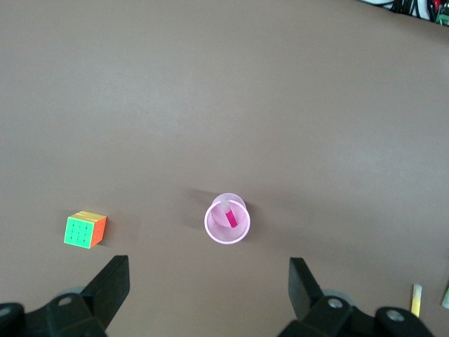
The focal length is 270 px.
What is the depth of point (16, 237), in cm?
65.2
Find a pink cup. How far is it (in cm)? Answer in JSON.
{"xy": [217, 225], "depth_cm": 62.3}
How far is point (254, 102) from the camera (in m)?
0.613
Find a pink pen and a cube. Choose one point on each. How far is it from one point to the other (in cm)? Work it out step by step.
Pink pen: pixel (225, 205), depth ≈ 55.5 cm
Cube: pixel (85, 228), depth ≈ 58.9 cm
Gap across the image ≈ 31.1 cm
Depth gap = 58.9 − 55.5 = 3.4 cm
Distance = √(gap across the image² + depth gap²) = √(31.1² + 3.4²) = 31.3 cm
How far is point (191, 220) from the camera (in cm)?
63.9
